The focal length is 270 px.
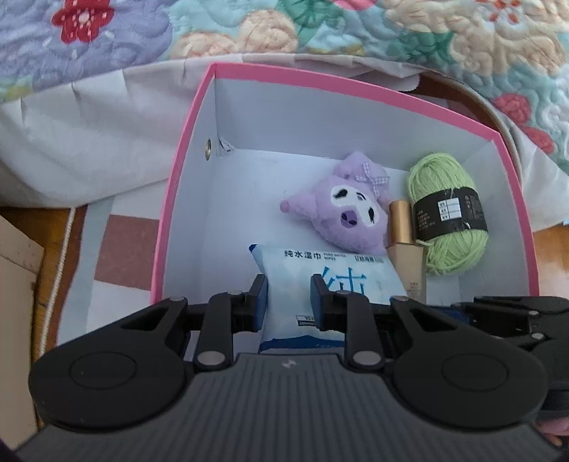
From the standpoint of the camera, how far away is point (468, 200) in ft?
0.673

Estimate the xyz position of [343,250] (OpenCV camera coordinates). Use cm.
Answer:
(5.1, 2.8, 23.6)

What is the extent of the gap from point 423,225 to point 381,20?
18.7 cm

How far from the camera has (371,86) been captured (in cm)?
18.1

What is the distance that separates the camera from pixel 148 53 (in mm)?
157

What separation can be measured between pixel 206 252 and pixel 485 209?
0.283 m

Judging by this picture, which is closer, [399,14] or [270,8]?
[399,14]

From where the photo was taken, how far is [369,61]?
0.206 m

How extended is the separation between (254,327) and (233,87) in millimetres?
171

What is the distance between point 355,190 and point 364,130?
59 mm

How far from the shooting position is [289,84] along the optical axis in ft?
0.603

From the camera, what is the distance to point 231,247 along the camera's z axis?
8.96 inches

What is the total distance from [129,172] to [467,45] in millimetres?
325

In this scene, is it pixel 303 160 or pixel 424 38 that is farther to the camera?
pixel 303 160

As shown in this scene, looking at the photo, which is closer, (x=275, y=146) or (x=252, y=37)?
(x=252, y=37)

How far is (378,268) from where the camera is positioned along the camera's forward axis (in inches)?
6.73

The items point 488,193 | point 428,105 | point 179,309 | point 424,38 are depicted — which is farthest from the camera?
point 488,193

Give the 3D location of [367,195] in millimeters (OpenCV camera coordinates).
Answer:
(72, -21, 228)

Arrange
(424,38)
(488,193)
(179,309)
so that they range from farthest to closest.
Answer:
(488,193), (424,38), (179,309)

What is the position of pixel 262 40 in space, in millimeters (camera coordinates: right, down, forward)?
(-20, -150, 185)

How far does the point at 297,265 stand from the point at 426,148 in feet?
0.630

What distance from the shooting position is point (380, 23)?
0.160m

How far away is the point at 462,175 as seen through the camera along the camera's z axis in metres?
0.214
